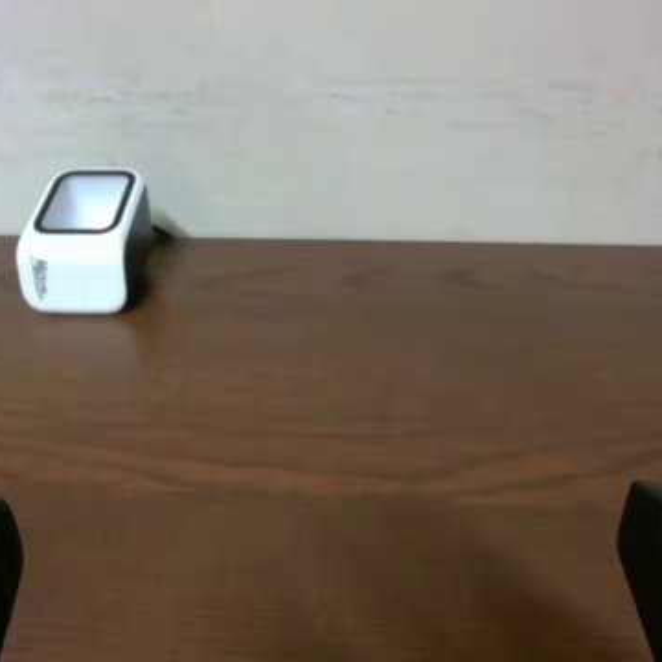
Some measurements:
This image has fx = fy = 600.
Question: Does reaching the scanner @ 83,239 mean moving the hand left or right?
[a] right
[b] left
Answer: b

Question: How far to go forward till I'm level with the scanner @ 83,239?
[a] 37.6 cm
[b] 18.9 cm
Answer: a

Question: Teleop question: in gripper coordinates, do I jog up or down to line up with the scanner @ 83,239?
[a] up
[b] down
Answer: b

